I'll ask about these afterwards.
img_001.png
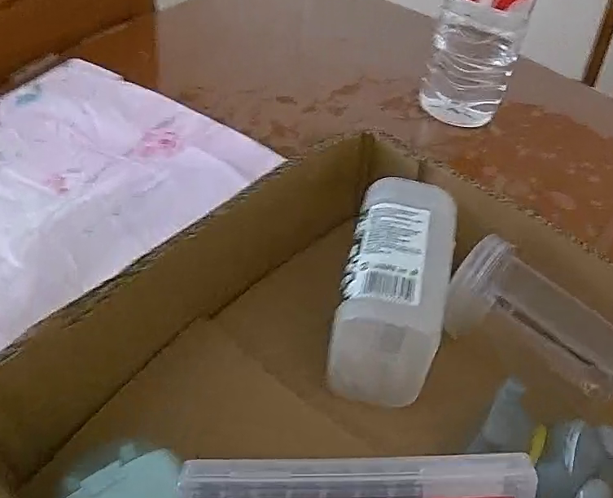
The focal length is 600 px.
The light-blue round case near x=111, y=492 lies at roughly 0.206 m from the camera.
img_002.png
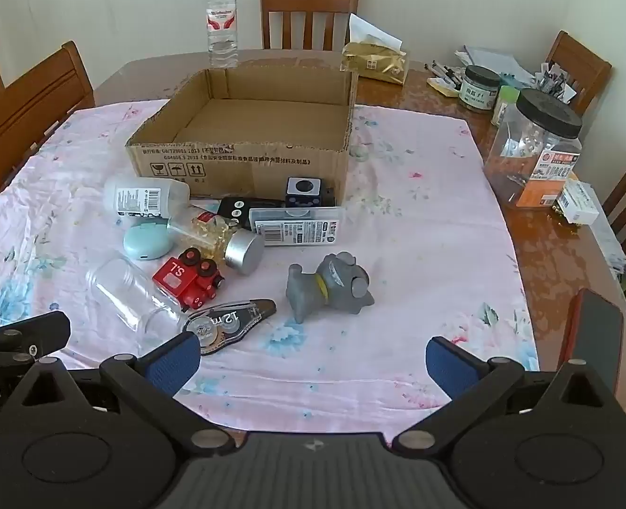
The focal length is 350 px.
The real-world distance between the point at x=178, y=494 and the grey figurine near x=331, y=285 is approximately 0.249 m.
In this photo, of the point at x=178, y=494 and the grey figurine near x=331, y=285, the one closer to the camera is the point at x=178, y=494.
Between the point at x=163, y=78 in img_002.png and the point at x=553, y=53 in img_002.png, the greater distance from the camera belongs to the point at x=553, y=53 in img_002.png.
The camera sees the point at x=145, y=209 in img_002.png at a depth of 0.325 m.
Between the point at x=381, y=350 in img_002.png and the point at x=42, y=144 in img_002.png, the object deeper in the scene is the point at x=42, y=144 in img_002.png.
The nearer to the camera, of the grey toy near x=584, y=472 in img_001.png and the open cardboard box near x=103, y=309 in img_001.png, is the grey toy.
